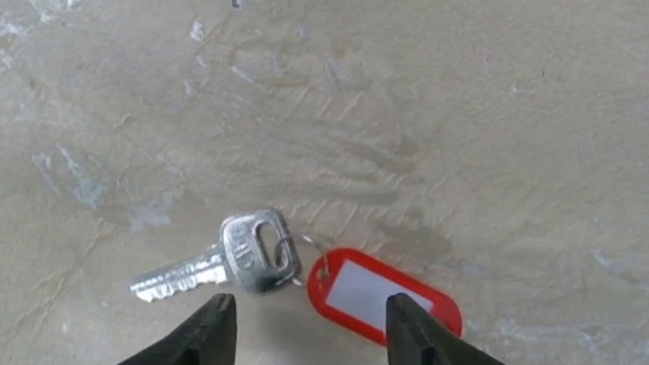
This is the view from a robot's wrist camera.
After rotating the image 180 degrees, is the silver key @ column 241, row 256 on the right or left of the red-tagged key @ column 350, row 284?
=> right
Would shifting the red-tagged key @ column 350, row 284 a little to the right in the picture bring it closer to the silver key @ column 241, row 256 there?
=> no
